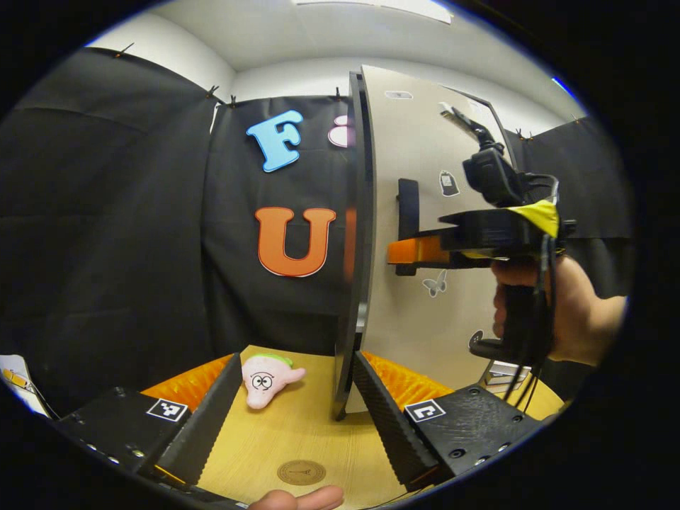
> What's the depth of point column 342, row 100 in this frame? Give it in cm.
The depth is 93.5 cm.
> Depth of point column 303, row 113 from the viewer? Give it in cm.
The depth is 92.9 cm.
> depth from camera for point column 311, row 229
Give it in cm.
Looks like 86.0 cm.
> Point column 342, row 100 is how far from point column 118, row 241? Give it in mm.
Just about 1233 mm.
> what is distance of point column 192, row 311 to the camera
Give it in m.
Roughly 0.751 m.
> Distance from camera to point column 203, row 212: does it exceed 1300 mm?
No
